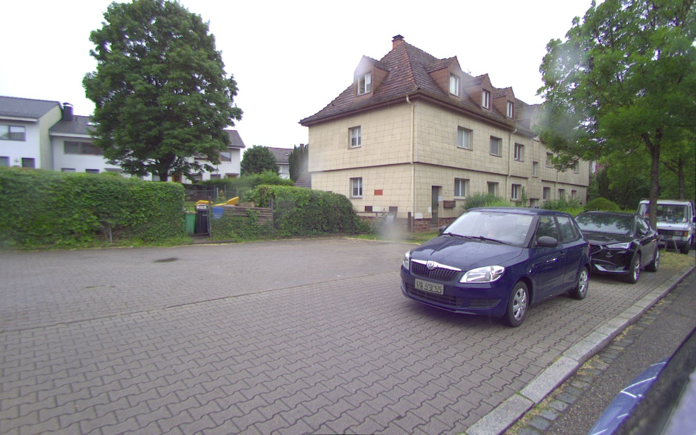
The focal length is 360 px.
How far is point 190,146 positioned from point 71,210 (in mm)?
18786

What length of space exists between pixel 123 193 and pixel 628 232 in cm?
1347

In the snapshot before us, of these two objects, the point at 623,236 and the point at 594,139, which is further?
the point at 594,139

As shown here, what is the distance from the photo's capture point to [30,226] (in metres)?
9.56

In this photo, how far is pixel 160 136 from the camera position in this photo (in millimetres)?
28656

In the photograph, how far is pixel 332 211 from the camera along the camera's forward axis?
54.4ft

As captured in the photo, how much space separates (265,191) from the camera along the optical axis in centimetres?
1532

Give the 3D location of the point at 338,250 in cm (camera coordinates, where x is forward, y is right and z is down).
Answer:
(1113, -14, 110)

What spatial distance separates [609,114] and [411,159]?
7.52m

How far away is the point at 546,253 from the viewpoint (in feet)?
16.0

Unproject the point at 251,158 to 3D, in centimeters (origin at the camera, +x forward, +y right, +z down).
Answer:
(5061, -1292, -743)

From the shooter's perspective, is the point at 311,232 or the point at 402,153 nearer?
the point at 311,232

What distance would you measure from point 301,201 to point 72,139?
33672 millimetres

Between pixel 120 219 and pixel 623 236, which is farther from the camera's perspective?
pixel 120 219

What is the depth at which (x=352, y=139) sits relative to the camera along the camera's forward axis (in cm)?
1984

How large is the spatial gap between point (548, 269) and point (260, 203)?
41.6 ft

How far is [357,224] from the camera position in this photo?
17.4m

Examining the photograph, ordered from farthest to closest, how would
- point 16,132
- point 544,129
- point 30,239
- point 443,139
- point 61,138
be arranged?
point 61,138, point 16,132, point 443,139, point 544,129, point 30,239

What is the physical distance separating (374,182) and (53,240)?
13079 mm

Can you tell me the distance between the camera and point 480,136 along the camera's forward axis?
2020 centimetres

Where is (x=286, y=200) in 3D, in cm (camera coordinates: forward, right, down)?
(1506, -238, -53)

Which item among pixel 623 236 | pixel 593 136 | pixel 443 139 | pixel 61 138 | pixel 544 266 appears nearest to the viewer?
pixel 544 266

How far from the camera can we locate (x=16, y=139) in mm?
31836
